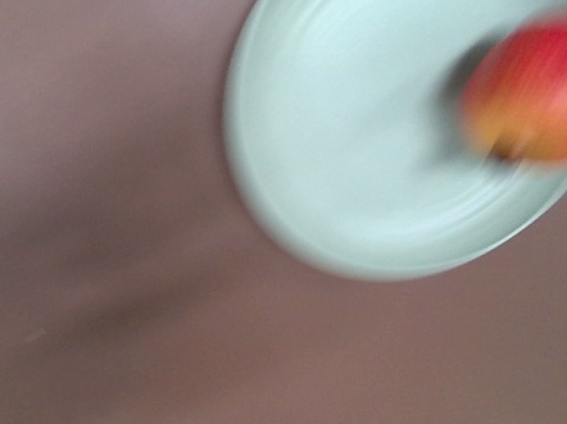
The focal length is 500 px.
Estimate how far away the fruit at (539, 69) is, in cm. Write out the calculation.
True size ≈ 7.5 cm
Opposite edges: (539, 19), (539, 163)
Size in the image = 163 - 19 = 144 px
Distance = focal length × true size / size in the image = 500 × 7.5 / 144 = 26.0 cm
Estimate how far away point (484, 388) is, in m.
0.408
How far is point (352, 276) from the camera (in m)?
0.361
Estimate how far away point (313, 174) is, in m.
0.321
